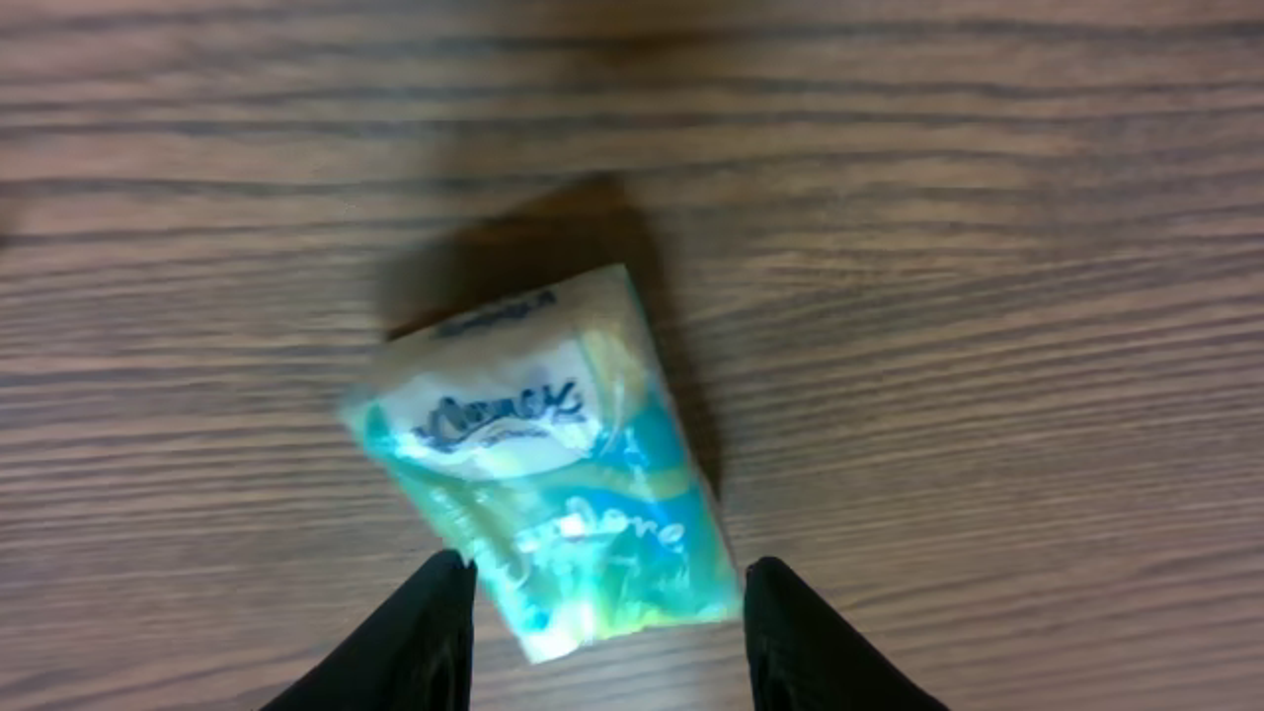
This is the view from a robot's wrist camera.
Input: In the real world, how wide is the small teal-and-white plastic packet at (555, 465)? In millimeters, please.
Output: 49mm
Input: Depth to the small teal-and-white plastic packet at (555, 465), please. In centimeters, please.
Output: 10.9cm
